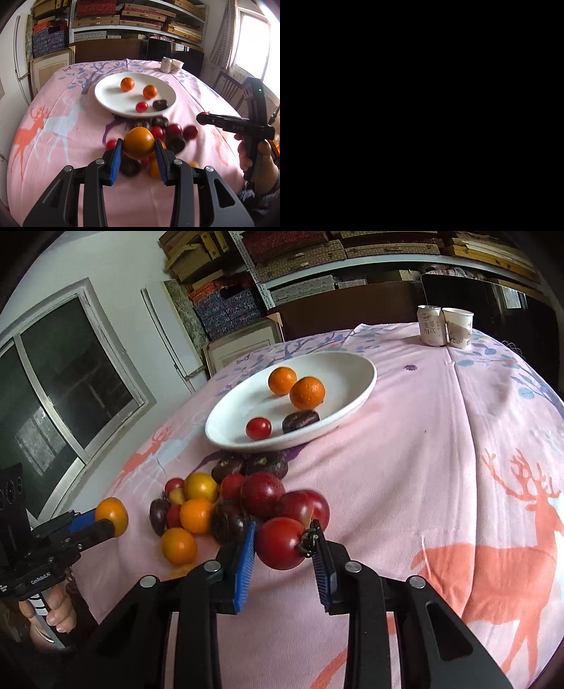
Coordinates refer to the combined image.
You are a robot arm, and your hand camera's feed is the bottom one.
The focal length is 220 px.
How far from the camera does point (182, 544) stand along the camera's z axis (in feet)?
0.548

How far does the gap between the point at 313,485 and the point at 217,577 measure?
0.452 feet

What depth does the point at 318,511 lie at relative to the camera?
0.143 meters

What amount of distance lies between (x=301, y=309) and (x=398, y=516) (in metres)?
1.316

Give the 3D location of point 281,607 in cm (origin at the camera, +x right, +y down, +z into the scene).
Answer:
(-0.1, 9.1, 12.5)

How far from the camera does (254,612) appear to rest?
5.00 inches

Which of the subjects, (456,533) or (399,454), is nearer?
(456,533)

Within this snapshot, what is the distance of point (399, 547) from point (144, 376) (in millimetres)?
1543

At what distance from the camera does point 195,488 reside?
0.689ft

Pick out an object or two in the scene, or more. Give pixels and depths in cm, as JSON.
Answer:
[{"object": "red tomato", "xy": [279, 542], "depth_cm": 10.8}]

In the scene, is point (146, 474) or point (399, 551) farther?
point (146, 474)

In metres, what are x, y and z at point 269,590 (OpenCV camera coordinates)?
(-0.010, 0.085, 0.138)

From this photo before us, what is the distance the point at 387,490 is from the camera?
16.2cm

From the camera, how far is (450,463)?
0.150 meters

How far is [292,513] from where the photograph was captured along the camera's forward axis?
0.142 m

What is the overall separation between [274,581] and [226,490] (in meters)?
0.101

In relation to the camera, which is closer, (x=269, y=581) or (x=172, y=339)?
(x=269, y=581)

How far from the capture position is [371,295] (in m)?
0.793
